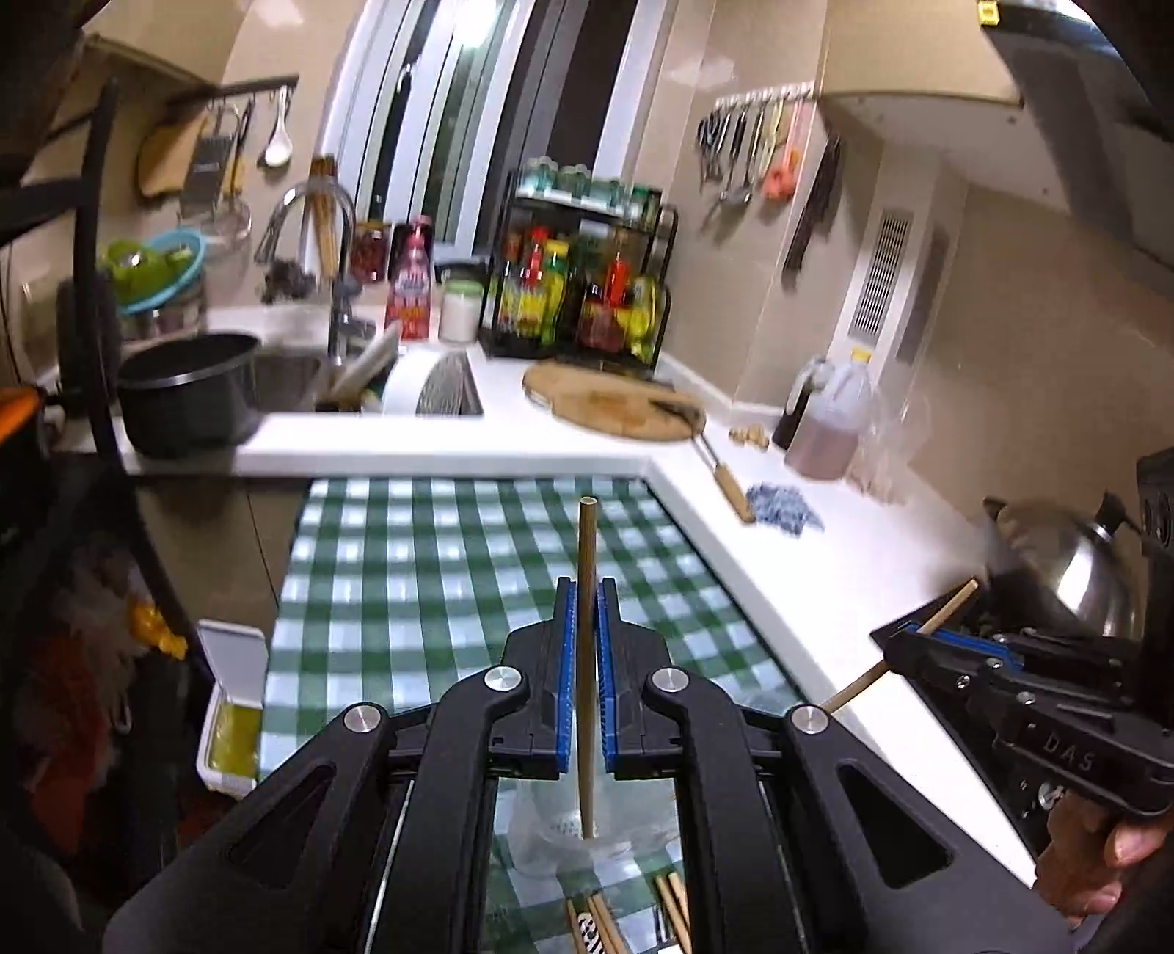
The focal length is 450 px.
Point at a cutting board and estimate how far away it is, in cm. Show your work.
Position in the image: (601, 402)
Edges: (523, 382), (684, 422)
Span in the image = sqrt((684 - 523)**2 + (422 - 382)**2) = 166 px
True span ~ 29.6 cm
Depth = focal length * true span / span in the image = 450 * 29.6 / 166 = 80.2 cm
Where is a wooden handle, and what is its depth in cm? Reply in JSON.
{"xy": [731, 488], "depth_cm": 60.7}
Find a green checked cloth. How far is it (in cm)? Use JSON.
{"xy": [409, 584], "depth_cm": 42.2}
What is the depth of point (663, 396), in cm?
85.3
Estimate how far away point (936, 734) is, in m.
0.29
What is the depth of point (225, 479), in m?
0.47
